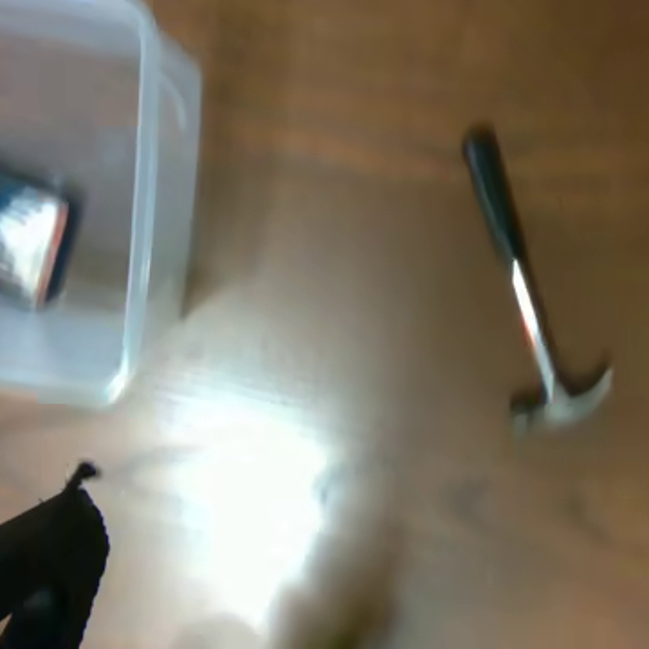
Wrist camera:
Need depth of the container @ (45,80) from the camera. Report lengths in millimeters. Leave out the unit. 346
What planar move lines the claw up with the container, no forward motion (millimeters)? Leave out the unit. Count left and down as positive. (201, -59)
